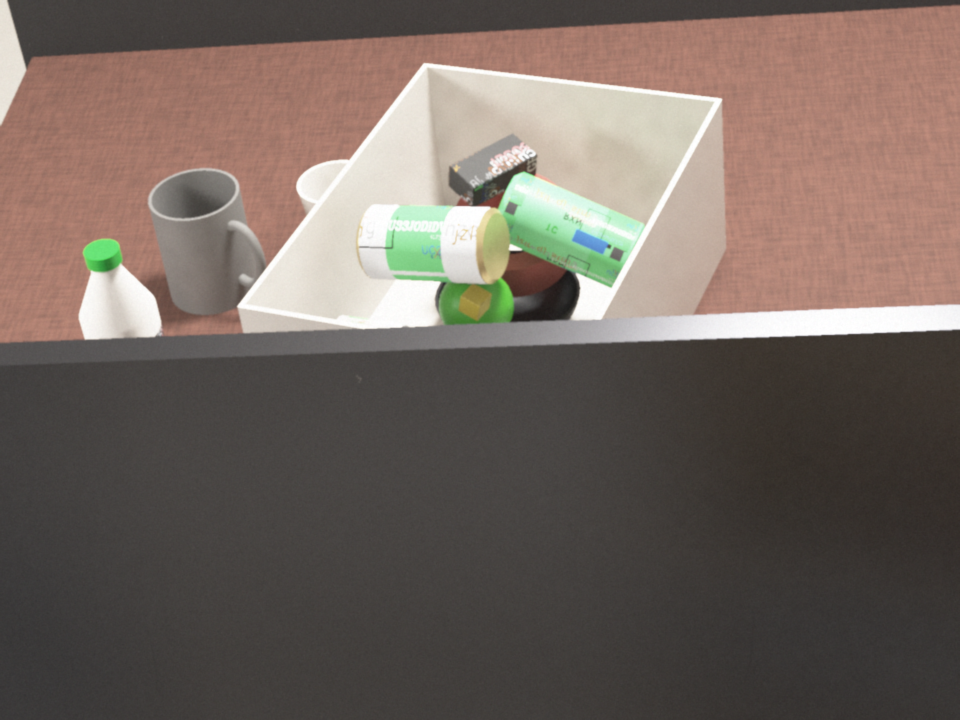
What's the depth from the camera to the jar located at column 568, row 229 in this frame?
1.78 metres
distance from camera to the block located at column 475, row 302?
1.74 metres
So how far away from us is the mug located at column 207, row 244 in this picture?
1.91 metres
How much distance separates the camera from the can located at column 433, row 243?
1.73 metres
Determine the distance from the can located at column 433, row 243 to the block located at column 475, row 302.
0.06 metres
